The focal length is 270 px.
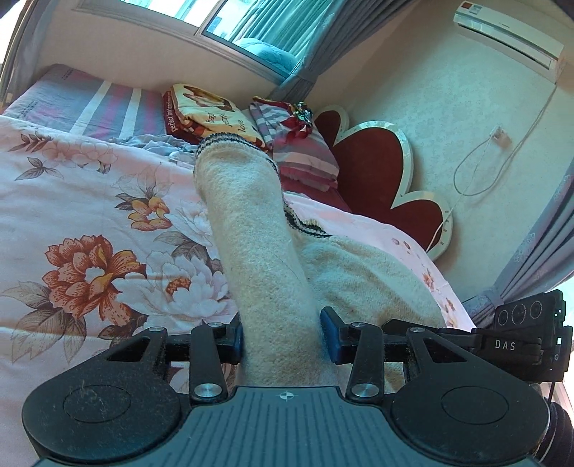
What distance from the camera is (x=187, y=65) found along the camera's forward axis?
124.7 centimetres

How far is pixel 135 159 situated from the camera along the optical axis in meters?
0.29

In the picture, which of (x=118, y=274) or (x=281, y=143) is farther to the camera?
(x=281, y=143)

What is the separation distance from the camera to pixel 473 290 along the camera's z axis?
1125mm

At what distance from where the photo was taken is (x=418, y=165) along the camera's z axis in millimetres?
1384

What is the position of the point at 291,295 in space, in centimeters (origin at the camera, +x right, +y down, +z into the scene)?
(0.2, 2.2, 12.5)

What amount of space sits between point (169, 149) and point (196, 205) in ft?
1.81

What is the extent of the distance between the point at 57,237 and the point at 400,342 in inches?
10.44

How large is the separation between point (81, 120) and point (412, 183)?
164.9 cm

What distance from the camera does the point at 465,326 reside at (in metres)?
0.69

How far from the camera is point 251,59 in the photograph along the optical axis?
142.8cm

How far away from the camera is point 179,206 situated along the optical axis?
307mm

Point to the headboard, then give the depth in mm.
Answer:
(377, 168), 1500 mm

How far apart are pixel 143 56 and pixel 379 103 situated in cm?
155.9

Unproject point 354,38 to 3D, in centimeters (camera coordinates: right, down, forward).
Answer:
(48.3, -149.7, 142.1)

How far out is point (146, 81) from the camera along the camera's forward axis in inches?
46.58

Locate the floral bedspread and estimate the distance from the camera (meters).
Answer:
(90, 222), 0.209 meters

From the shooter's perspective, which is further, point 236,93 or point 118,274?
point 236,93
